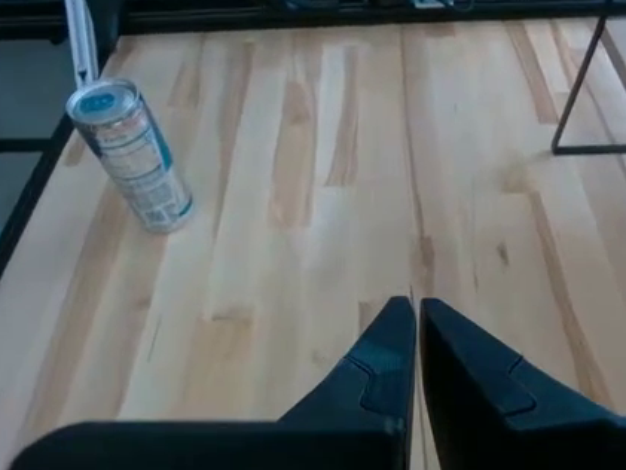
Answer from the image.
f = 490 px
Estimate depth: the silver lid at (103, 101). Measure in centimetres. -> Somewhere near 35.5 cm.
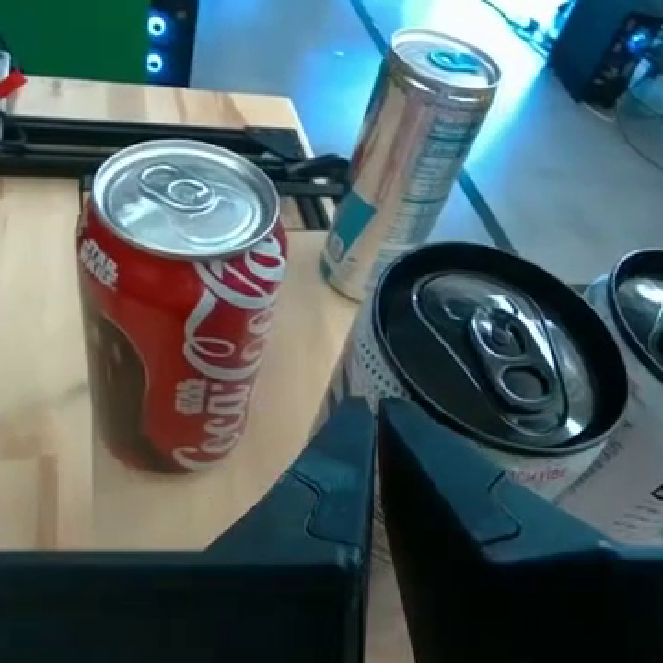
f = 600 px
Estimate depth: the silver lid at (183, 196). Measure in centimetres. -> Somewhere near 17.8 cm.
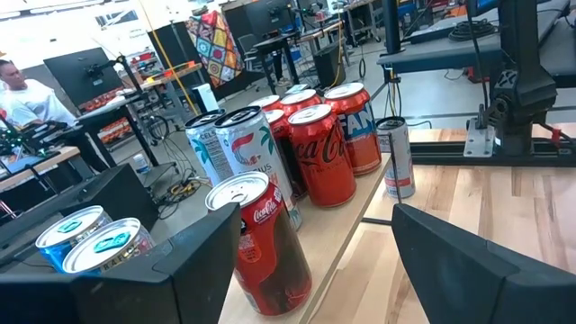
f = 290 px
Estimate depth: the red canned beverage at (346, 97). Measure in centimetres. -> Somewhere near 38.0 cm.
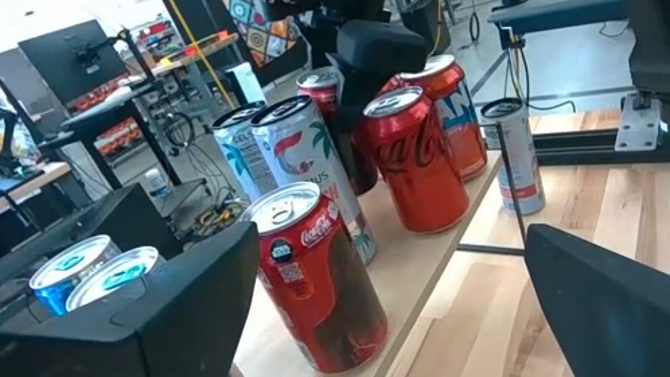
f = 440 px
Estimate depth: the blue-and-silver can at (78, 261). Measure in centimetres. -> Somewhere near 28.1 cm.
